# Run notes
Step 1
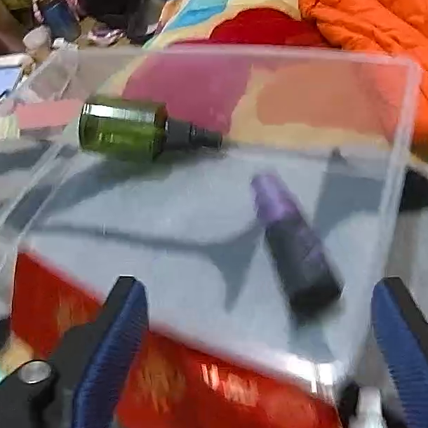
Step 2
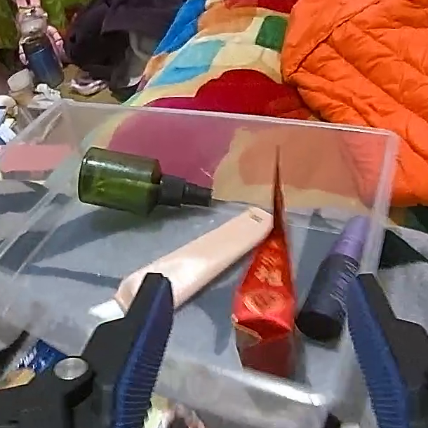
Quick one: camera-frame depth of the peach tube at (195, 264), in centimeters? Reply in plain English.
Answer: It's roughly 26.0 cm from the lens.
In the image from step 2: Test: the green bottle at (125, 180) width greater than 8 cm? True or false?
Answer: False
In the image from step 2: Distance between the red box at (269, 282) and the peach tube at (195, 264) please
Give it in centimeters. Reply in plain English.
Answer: The distance is about 8.1 cm.
